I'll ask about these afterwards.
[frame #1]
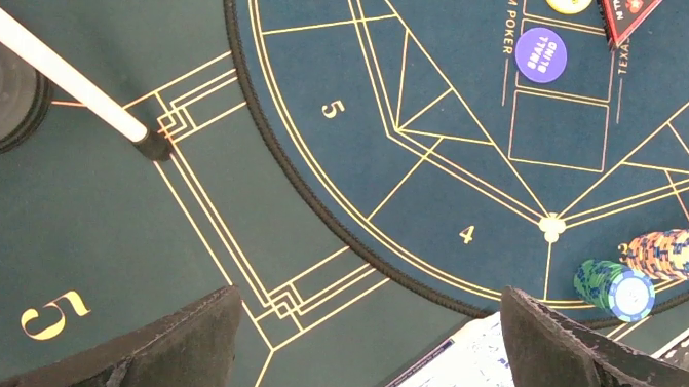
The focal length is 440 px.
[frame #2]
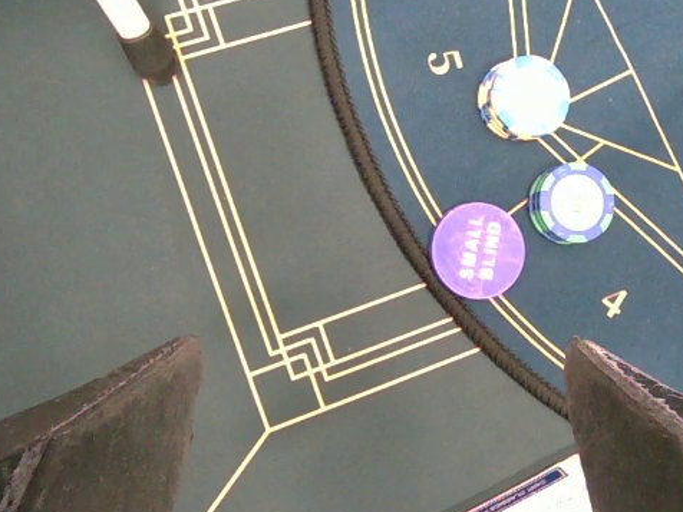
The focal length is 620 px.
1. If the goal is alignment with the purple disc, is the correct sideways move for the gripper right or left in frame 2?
Right.
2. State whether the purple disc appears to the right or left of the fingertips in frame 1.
Right.
